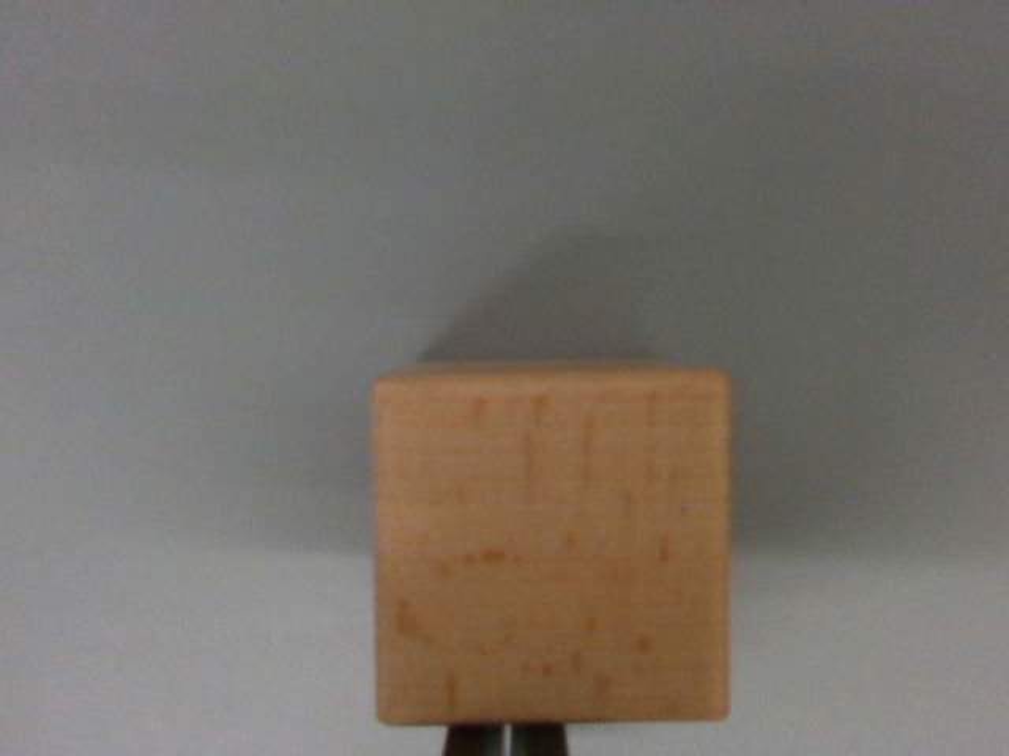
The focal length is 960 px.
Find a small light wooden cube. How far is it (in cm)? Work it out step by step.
Position in the image: (552, 495)
Endpoints: (377, 544), (729, 539)
Apparent span = √((729 − 377)² + (544 − 539)²) = 352 px
Real span ≈ 4.1 cm
Distance from the camera = focal length × real span ÷ apparent span = 960 × 4.1 ÷ 352 = 11.2 cm
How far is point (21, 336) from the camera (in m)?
0.159
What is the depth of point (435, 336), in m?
0.159
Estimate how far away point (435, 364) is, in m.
0.147
